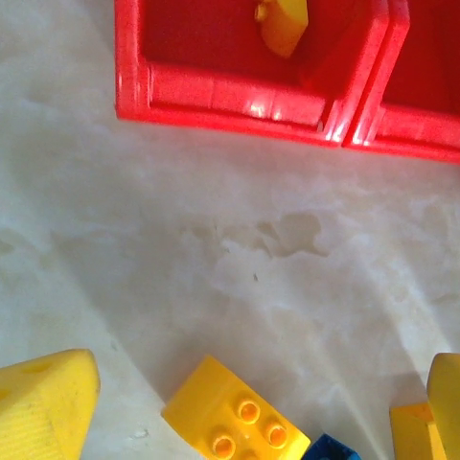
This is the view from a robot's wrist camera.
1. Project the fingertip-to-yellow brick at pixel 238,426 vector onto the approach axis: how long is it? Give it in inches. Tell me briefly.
Estimated 1.4 inches.
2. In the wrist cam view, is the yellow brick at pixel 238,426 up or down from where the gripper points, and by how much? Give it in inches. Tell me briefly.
A correction of 2.7 inches down.
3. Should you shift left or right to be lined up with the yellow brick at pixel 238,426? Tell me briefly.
That's left.
